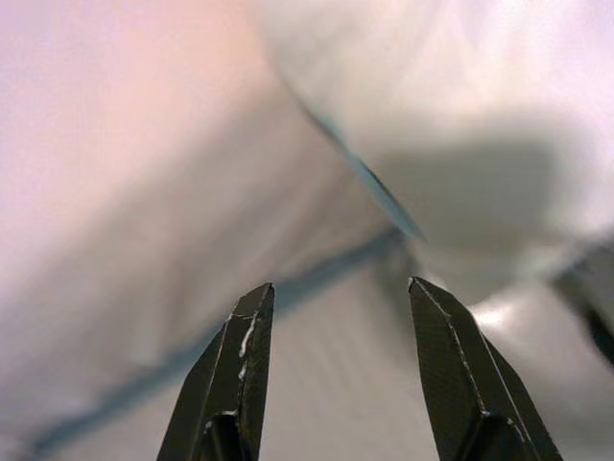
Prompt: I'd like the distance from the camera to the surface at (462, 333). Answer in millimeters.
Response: 83 mm

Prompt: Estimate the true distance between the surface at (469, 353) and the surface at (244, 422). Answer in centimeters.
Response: 5 cm

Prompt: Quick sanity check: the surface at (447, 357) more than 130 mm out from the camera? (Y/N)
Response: N

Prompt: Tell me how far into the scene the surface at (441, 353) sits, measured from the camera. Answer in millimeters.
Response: 87 mm

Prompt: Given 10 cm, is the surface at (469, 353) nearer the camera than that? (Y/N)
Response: Y

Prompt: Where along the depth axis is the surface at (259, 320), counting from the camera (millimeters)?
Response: 93 mm

